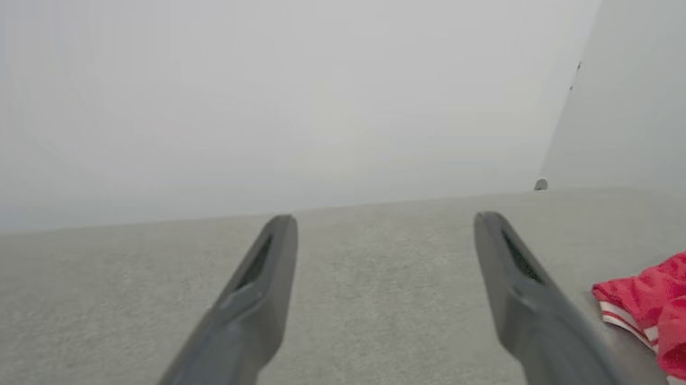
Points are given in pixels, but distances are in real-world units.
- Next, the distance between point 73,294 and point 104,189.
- Somewhere around 21.5 centimeters.
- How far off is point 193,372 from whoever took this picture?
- I'd estimate 6.8 centimeters.
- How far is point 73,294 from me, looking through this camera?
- Point 73,294 sits about 28.9 centimeters away.
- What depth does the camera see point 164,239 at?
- Close to 34.7 centimeters.
